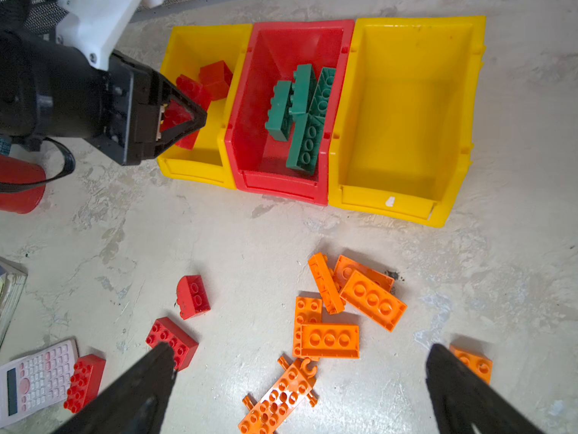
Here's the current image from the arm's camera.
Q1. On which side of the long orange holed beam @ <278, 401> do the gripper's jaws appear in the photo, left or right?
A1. Right.

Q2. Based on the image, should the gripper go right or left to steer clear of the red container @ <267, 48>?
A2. Right.

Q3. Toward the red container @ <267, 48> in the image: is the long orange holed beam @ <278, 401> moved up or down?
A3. Up.

